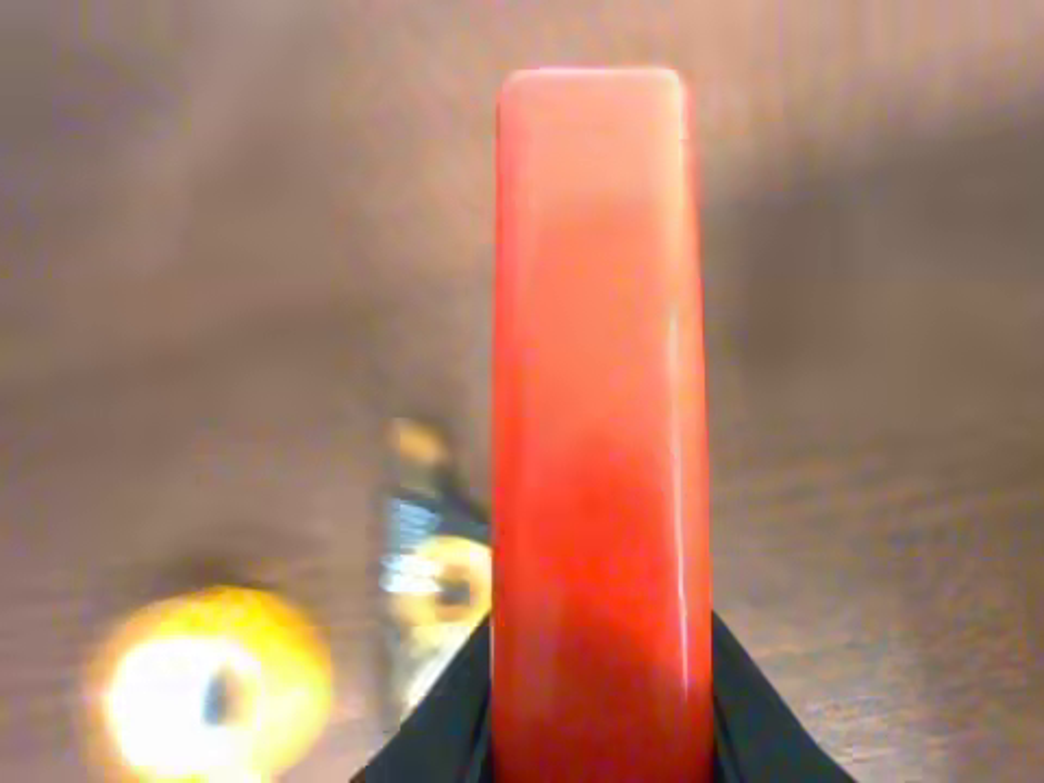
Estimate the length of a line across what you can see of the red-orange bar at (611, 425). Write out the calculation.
Physical size ≈ 2.1 cm
Opposite edges: (492, 425), (705, 425)
Apparent size = 705 − 492 = 213 px
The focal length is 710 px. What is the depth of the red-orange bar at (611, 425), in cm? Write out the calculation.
Depth = focal length × physical size ÷ apparent size = 710 × 2.1 ÷ 213 = 7.0 cm
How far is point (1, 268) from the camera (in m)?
0.24
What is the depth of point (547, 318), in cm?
7.1
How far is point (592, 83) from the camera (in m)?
0.08
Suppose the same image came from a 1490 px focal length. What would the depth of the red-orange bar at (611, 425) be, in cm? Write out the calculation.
Depth = focal length × physical size ÷ apparent size = 1490 × 2.1 ÷ 213 = 14.7 cm
